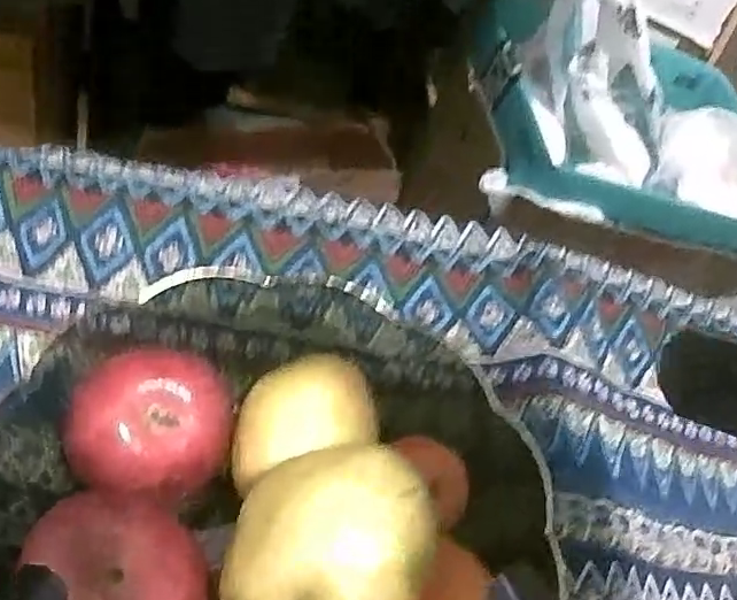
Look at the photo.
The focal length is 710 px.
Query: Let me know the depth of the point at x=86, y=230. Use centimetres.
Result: 34.5 cm
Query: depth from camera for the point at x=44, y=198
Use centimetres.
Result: 34.6 cm
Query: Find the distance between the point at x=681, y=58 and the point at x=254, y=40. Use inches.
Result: 20.8 in
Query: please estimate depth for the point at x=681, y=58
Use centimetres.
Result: 76.1 cm
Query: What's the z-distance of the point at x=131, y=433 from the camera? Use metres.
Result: 0.246 m
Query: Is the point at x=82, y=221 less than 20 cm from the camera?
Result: no
